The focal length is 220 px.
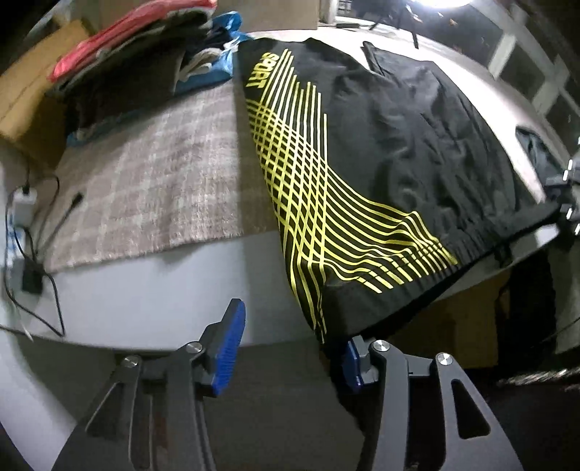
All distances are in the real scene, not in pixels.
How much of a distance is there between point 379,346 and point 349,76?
328 millimetres

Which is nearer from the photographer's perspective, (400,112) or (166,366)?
(166,366)

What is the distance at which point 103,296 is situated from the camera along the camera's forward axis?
160mm

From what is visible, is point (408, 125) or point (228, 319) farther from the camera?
point (408, 125)

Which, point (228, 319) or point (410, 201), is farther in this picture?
point (410, 201)

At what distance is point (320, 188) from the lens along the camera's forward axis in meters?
0.170

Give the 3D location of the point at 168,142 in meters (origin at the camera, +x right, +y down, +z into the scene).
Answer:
(-0.146, -0.122, 0.223)

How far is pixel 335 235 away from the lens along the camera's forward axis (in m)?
0.155

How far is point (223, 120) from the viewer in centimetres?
23.0

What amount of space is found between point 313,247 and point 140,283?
156 mm

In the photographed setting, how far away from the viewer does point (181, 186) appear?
0.201 m

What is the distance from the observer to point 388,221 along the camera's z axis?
0.546 ft

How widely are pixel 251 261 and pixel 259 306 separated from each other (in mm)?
37

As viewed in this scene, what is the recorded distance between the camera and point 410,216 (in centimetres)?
16.7

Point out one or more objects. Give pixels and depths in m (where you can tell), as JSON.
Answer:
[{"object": "white table", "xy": [152, 290], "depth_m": 0.166}, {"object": "charger", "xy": [24, 202]}, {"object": "checked cloth", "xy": [152, 174], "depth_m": 0.207}, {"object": "black sport shorts", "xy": [381, 153], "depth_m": 0.193}]

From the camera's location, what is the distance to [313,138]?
188 millimetres

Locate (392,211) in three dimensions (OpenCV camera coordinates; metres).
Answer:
(0.087, -0.027, 0.170)

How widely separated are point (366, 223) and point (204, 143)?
0.622 feet
